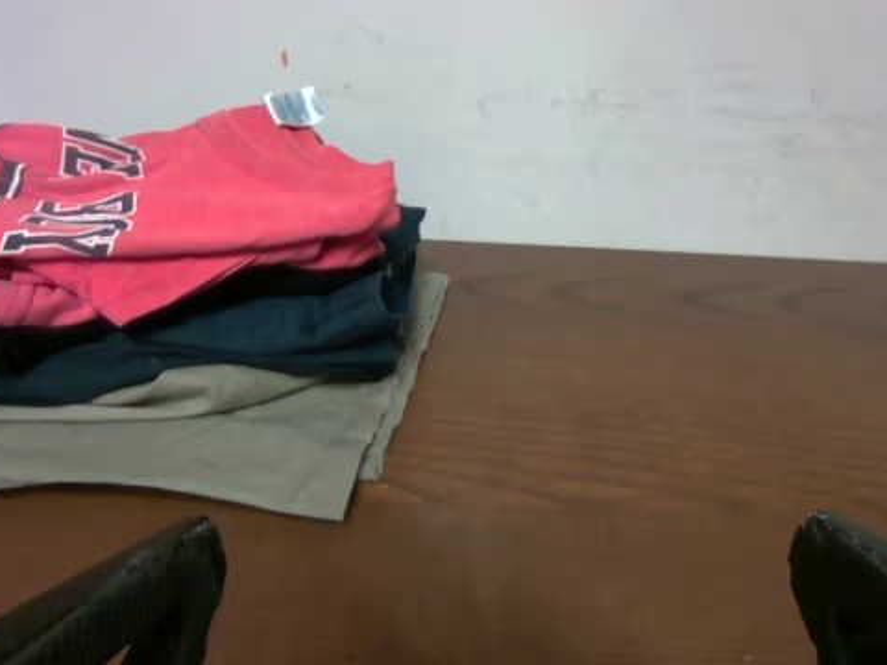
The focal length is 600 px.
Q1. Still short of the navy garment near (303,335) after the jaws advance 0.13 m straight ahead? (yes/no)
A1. yes

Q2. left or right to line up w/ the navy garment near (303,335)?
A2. left

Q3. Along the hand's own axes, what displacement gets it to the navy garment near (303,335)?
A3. 0.117 m left, then 0.077 m down, then 0.232 m forward

